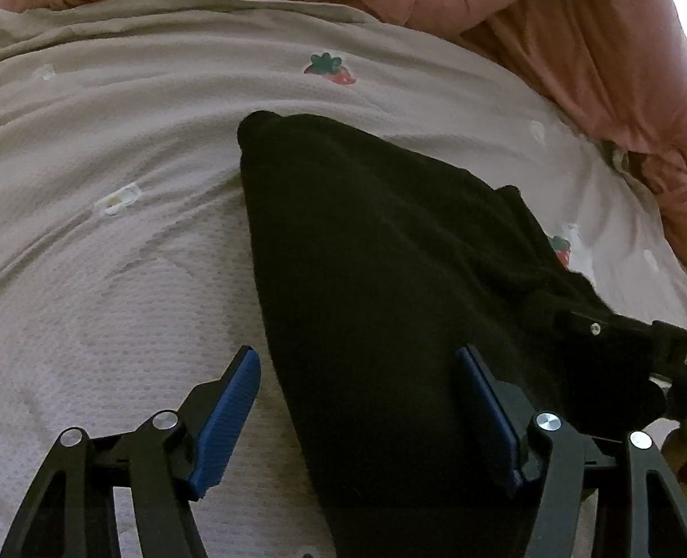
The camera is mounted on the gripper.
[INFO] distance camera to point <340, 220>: 14.5 cm
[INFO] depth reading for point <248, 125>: 19.6 cm
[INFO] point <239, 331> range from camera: 16.0 cm
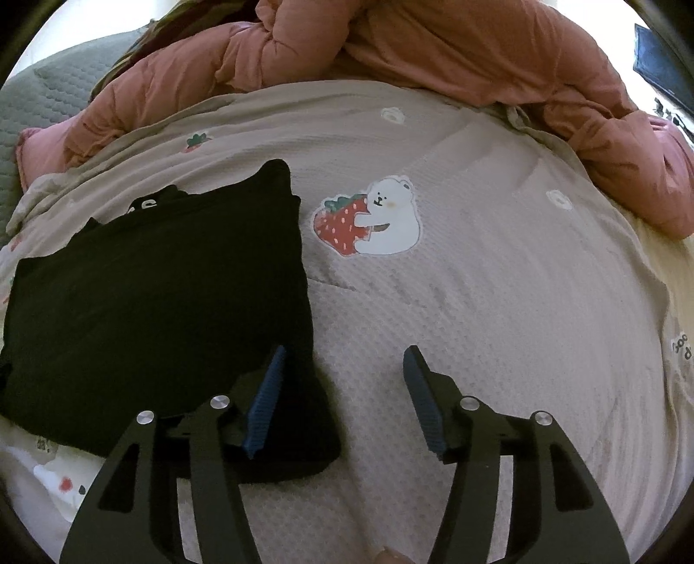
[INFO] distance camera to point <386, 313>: 14.5 cm
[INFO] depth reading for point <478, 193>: 20.6 cm
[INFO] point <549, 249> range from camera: 16.5 cm
